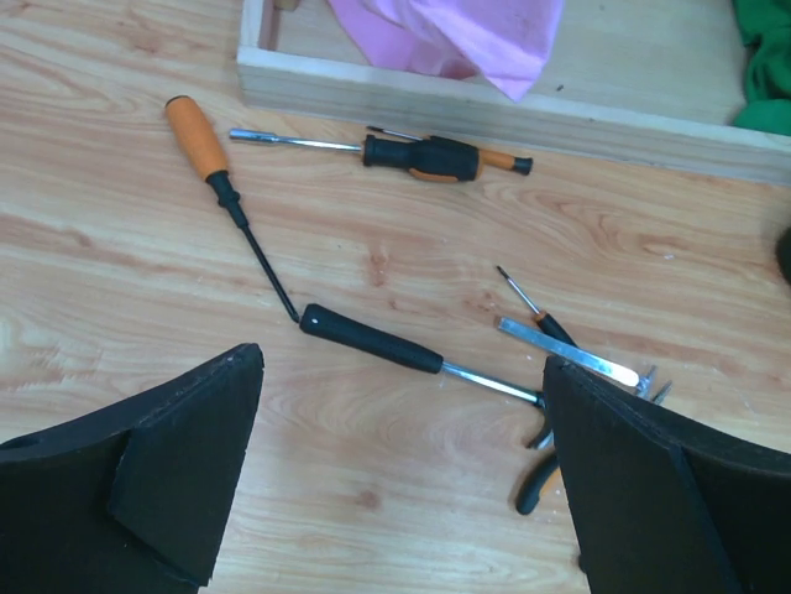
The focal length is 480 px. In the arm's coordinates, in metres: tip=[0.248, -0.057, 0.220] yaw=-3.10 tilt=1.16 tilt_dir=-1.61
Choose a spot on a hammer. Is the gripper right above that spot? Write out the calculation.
Hammer: at (372, 343)
Where the gripper would land: (348, 404)
Error right in the picture ≈ 0.014 m
Error up in the picture ≈ 0.041 m
Picture right, in the arm's axes = (cos(yaw), sin(yaw)) = (cos(-3.10), sin(-3.10)) = (-0.999, -0.042)
Picture up, in the arm's axes = (-sin(yaw), cos(yaw)) = (0.042, -0.999)
Move = error right × picture right + error up × picture up = 0.014 × (-0.999, -0.042) + 0.041 × (0.042, -0.999) = (-0.012, -0.042) m
Target = tip + move = (0.248, -0.057) + (-0.012, -0.042) = (0.236, -0.099) m
Distance to move = √((-0.012)² + (-0.042)²) = 0.044 m
Lined up (within 0.02 m)? 0.044 ≥ 0.02, so no
